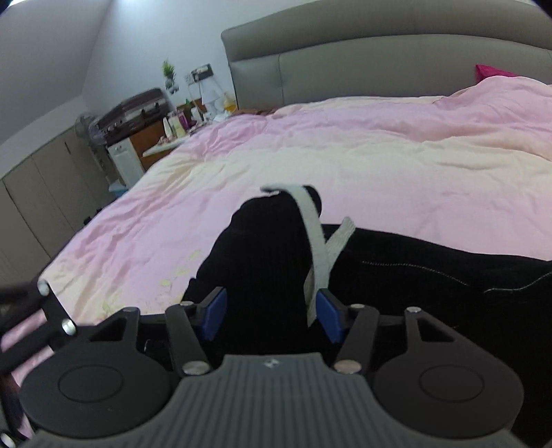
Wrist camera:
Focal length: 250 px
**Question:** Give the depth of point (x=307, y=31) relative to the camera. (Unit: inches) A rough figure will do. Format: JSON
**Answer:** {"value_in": 35}

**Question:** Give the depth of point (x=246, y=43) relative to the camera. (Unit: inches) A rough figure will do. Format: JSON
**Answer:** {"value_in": 43}

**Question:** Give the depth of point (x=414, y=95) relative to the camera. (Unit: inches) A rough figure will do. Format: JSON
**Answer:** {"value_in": 31}

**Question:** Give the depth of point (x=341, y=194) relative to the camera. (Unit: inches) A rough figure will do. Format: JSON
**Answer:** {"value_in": 16}

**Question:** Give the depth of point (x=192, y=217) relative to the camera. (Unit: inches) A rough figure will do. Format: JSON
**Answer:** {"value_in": 19}

